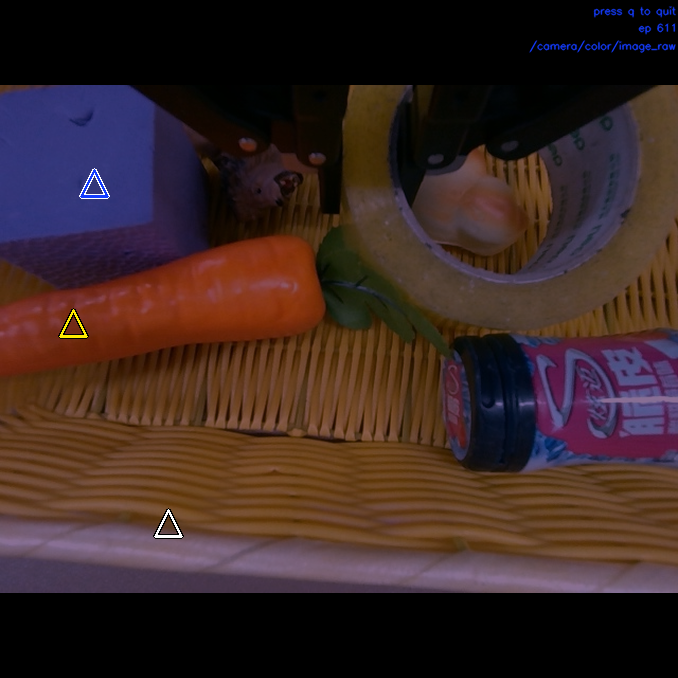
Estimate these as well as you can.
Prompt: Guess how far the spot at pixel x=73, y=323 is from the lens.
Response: About 14.3 centimeters.

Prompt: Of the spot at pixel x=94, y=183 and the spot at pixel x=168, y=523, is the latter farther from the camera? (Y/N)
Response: N.

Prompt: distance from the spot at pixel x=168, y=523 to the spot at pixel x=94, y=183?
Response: About 11.4 centimeters.

